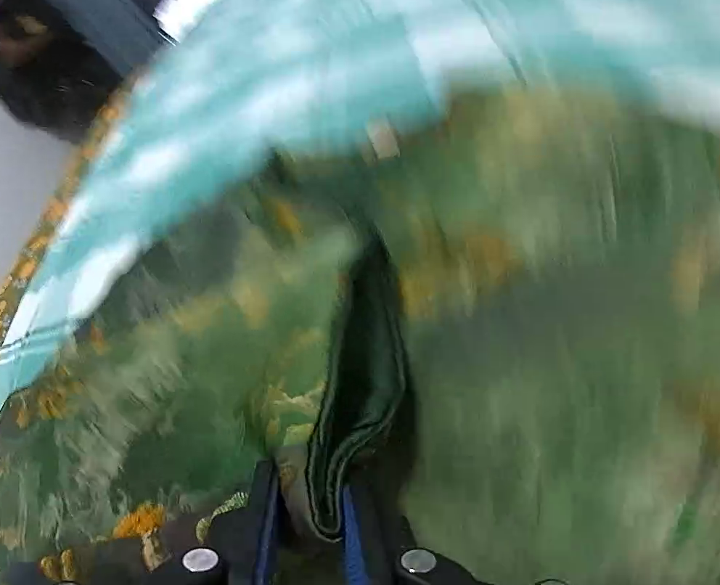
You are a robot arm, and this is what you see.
I need to know which is nearer the camera, the spot at pixel (x=438, y=22) or the spot at pixel (x=655, y=201).
=> the spot at pixel (x=655, y=201)
I need to know which is nearer the camera, the spot at pixel (x=381, y=513) or the spot at pixel (x=658, y=183).
=> the spot at pixel (x=381, y=513)
I need to know which is nearer the camera, the spot at pixel (x=422, y=161) or the spot at pixel (x=663, y=215).
=> the spot at pixel (x=663, y=215)
Please tell me the depth of the spot at pixel (x=288, y=583) as seen from the camera.
=> 13.3 centimetres
How much is the distance from the spot at pixel (x=422, y=161) to the spot at pixel (x=381, y=513)?
=> 19.7 centimetres
Judging from the image, how far is the spot at pixel (x=658, y=183) from the spot at pixel (x=438, y=22)?
=> 33.4 centimetres
